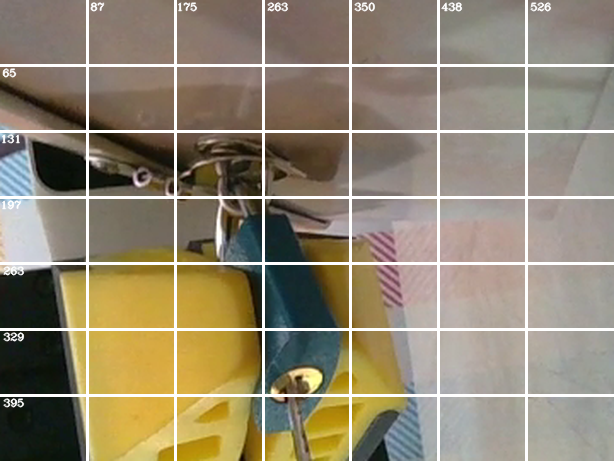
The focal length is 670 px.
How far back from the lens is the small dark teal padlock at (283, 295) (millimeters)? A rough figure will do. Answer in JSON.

{"answer_mm": 92}

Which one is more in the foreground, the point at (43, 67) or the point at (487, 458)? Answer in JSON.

{"answer": "point at (43, 67)"}

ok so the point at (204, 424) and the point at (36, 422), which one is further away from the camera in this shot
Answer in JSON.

{"answer": "point at (36, 422)"}

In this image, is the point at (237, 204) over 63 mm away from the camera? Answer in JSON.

{"answer": true}

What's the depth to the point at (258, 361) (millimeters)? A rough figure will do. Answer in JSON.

{"answer_mm": 94}

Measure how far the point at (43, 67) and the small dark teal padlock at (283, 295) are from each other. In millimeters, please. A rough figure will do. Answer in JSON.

{"answer_mm": 42}

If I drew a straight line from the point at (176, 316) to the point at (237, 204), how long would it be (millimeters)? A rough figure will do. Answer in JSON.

{"answer_mm": 24}

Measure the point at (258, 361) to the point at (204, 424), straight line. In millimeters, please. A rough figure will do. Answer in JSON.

{"answer_mm": 14}

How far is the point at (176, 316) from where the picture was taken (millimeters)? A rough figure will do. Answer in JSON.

{"answer_mm": 98}

